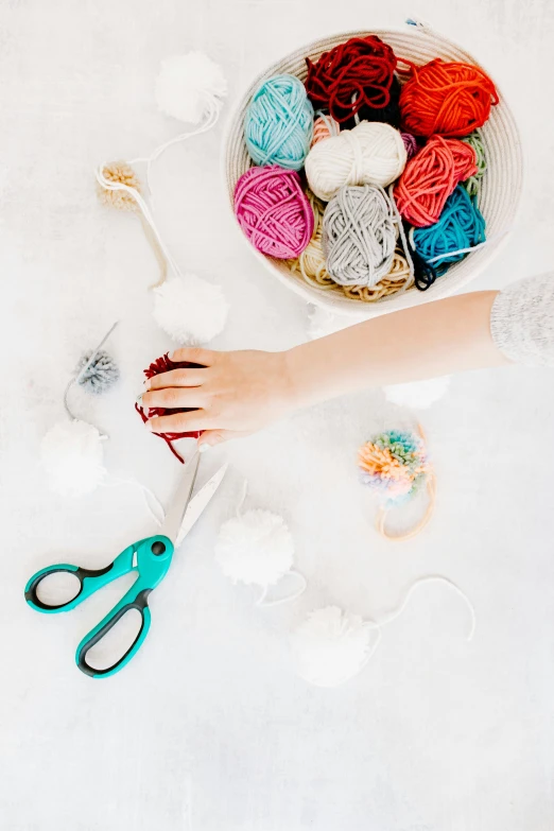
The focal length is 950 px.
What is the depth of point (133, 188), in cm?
86.5
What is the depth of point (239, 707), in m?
0.877
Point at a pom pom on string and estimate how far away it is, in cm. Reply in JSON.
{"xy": [348, 638], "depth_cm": 85.1}
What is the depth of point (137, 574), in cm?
87.4
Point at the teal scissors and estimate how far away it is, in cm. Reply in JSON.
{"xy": [127, 563], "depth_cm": 85.5}
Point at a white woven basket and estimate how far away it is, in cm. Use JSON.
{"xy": [488, 198], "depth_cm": 80.7}
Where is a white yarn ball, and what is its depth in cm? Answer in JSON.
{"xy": [356, 158], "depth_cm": 76.6}
